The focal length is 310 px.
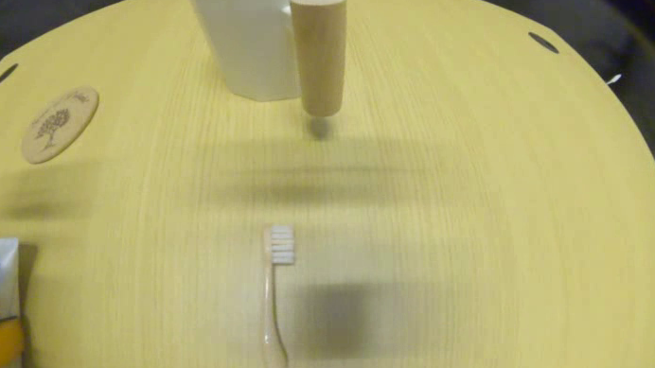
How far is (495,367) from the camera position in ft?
0.414

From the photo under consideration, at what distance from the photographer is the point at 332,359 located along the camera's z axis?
12.5cm

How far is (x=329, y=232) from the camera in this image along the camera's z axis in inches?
6.17

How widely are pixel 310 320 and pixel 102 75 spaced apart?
29.8cm

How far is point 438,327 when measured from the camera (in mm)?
136

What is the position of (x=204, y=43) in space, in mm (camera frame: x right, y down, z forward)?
(-99, -152, 233)

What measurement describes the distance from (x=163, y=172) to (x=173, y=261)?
0.064m

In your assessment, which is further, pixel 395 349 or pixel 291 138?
pixel 291 138

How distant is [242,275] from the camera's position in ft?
0.465

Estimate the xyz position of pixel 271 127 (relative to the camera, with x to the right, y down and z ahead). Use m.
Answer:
(-0.034, -0.041, 0.187)

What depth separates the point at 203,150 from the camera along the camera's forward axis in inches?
6.93

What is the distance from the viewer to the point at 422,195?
172mm

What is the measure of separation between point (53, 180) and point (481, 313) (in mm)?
306

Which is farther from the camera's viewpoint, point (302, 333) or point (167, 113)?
point (167, 113)

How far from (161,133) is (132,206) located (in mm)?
61

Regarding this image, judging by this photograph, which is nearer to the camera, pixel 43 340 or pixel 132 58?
pixel 43 340

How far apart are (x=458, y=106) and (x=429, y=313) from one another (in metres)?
0.166

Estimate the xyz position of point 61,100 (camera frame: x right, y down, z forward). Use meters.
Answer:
(-0.237, -0.113, 0.198)

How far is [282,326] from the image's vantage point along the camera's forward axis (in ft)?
0.430

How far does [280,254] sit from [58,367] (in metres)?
0.172

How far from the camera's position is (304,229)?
0.513 feet
